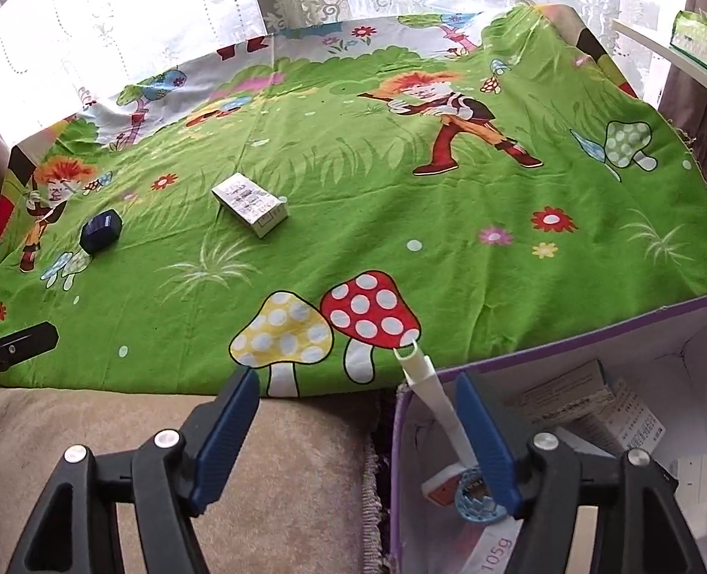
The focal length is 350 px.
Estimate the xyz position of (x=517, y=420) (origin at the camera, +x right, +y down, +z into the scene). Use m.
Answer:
(0.047, 0.039, 0.087)

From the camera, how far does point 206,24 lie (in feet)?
1.601

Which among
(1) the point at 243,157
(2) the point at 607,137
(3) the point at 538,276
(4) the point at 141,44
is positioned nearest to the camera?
(3) the point at 538,276

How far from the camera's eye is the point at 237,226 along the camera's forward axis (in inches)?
10.66

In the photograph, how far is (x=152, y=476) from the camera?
6.2cm

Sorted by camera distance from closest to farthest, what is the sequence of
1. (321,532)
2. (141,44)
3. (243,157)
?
(321,532), (243,157), (141,44)

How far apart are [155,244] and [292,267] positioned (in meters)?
0.151

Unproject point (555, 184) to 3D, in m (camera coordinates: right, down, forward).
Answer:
(0.164, -0.083, 0.239)

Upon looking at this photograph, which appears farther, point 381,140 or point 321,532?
point 381,140

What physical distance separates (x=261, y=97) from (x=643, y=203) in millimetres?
505

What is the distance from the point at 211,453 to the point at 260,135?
371 mm

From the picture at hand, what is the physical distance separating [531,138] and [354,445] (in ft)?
1.012

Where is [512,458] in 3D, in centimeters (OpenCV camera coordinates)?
(3.8, 4.2, 7.1)

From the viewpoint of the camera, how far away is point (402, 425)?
156mm

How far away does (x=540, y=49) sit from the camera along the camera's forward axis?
0.982 feet

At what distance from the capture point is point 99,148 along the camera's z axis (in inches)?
18.43

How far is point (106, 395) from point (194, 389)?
0.223 feet

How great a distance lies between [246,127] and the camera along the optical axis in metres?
0.391

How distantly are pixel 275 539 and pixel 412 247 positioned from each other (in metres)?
0.187

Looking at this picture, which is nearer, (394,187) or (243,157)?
(394,187)

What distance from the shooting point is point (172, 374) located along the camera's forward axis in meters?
0.199

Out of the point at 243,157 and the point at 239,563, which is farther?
the point at 243,157

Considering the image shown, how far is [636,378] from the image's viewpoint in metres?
0.213
